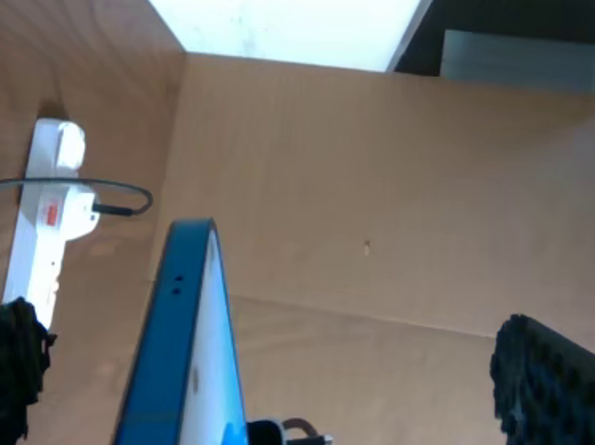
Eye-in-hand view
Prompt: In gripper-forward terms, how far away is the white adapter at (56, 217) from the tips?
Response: around 31.0cm

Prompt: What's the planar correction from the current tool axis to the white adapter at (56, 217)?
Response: left 18.8cm / down 17.0cm

